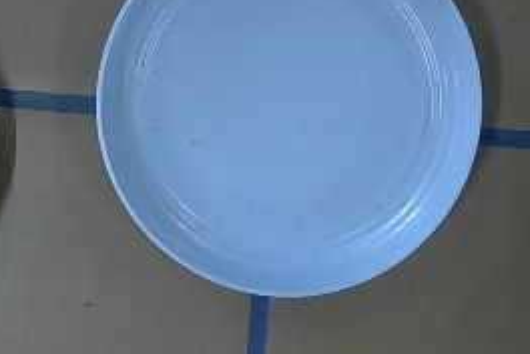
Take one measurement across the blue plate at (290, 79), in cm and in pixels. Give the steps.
Actual span ≈ 20.2 cm
Opposite edges: (97, 103), (480, 103)
Span in pixels = 480 - 97 = 383 px
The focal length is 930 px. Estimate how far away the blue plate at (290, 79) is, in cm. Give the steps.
Distance from the camera = focal length · actual span / span in pixels = 930 · 20.2 / 383 = 49.0 cm
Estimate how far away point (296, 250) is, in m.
0.51
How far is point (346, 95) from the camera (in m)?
0.51
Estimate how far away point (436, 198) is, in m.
0.50
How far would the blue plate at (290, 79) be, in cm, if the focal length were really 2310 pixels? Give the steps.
Distance from the camera = focal length · actual span / span in pixels = 2310 · 20.2 / 383 = 121.8 cm
